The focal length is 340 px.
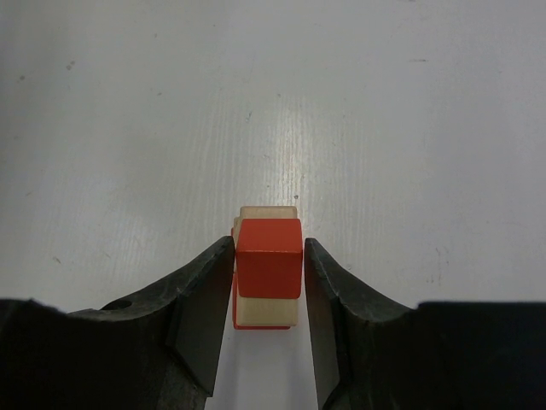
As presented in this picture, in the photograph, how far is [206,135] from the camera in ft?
0.869

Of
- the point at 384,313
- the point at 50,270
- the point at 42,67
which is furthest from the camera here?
the point at 42,67

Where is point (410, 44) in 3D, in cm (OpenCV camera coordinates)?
(11.3, -13.7, 28.9)

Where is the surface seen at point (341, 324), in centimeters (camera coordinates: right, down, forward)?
(1.1, 2.2, 6.1)

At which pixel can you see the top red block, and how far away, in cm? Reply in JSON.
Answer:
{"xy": [269, 265], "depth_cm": 15.0}

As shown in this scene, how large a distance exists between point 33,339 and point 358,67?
0.294 meters

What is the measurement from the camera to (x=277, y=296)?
158 mm

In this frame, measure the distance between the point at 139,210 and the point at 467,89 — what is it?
28.2 centimetres

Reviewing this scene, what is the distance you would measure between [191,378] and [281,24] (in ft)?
0.960

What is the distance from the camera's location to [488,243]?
0.244 m

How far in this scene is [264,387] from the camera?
8.56 inches

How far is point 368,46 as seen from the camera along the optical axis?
288 millimetres

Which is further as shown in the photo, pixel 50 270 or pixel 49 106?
pixel 49 106

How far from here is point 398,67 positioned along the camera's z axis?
11.14 inches

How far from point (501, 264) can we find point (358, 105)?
160 millimetres

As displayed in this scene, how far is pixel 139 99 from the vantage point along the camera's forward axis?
0.895 feet

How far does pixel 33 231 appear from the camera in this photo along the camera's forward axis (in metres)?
0.243

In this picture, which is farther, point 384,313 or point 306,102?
point 306,102
